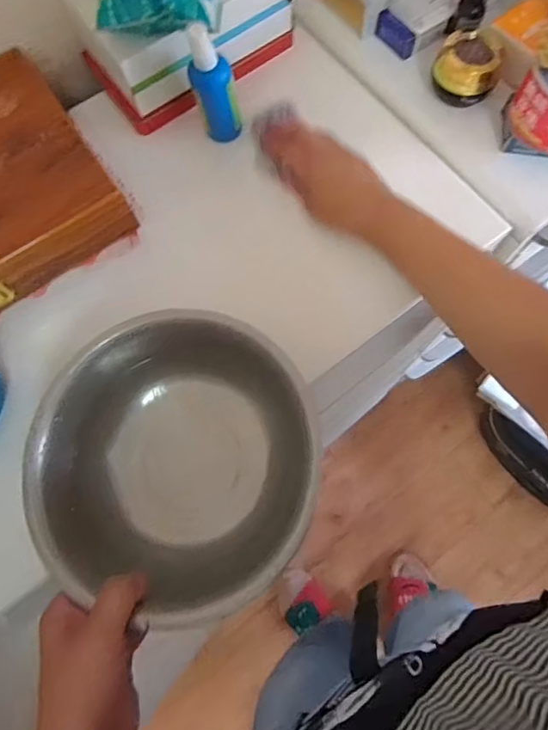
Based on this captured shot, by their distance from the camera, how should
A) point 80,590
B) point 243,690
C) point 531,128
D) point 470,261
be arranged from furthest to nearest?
1. point 243,690
2. point 531,128
3. point 470,261
4. point 80,590

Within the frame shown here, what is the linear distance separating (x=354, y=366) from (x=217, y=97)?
0.953ft

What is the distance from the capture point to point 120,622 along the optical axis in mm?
345

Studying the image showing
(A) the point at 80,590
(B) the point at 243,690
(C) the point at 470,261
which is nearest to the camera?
(A) the point at 80,590

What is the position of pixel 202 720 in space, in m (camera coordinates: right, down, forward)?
(-0.144, 0.714, 1.188)

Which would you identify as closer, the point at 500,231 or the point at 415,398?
the point at 500,231

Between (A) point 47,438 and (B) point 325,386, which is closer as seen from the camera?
(A) point 47,438

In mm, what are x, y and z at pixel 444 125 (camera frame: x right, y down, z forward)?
(182, -256, 518)

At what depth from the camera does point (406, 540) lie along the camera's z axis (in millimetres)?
1366

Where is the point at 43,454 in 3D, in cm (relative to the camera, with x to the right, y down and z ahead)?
(-16.5, 6.1, 38.9)

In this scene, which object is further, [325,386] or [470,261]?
[325,386]

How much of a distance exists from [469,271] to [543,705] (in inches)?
10.75

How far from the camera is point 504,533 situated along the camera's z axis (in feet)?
4.388

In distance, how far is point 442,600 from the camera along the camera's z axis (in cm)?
97.3

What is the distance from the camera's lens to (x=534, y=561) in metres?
1.315

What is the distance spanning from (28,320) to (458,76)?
1.589 feet

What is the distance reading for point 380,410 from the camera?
4.568 ft

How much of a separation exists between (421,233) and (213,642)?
108.2 centimetres

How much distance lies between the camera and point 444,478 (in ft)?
4.533

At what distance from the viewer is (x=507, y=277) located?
1.294 ft

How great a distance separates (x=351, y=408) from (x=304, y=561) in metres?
0.454

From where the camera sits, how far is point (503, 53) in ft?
1.612

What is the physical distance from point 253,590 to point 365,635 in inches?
10.60
